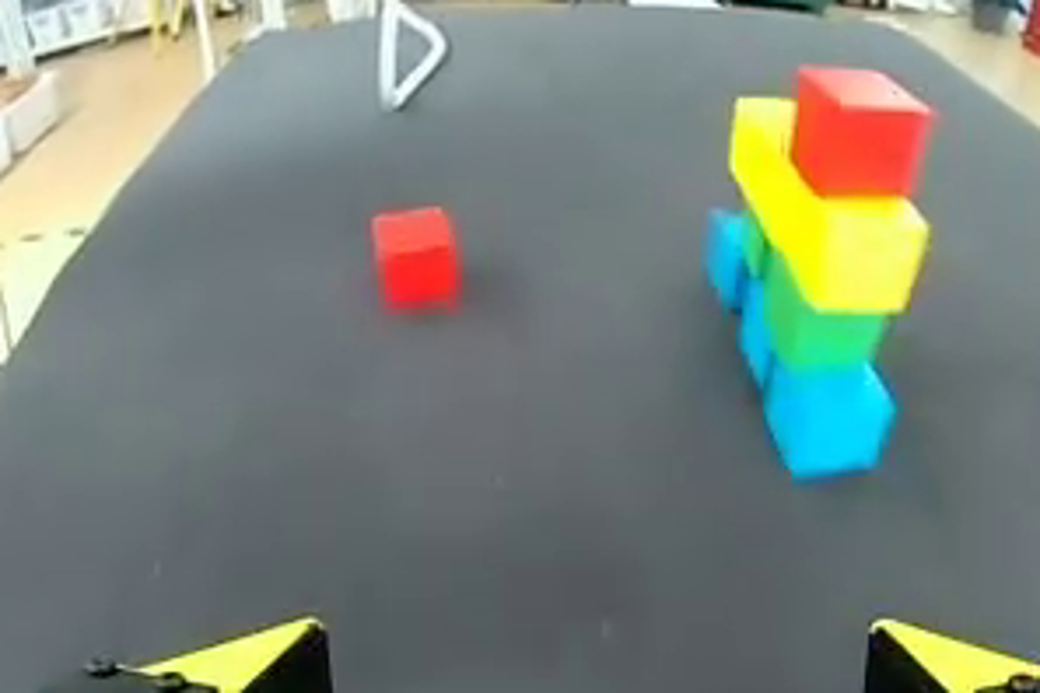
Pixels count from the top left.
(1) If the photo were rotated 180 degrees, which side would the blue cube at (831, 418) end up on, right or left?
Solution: left
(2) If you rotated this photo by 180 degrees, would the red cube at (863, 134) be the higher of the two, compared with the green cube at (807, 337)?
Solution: no
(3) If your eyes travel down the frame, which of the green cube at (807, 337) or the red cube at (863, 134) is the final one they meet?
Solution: the green cube
